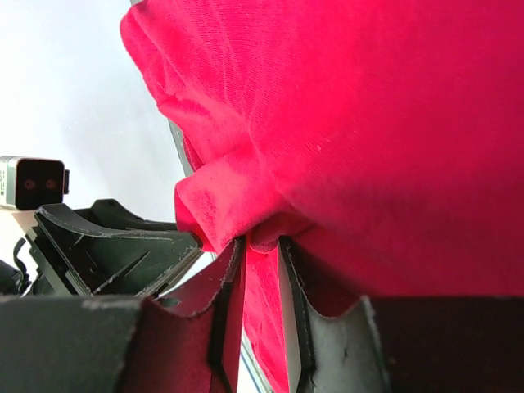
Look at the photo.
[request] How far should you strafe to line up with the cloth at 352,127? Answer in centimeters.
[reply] right 2.1
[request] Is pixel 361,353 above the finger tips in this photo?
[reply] no
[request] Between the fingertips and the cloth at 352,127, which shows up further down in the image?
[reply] the fingertips
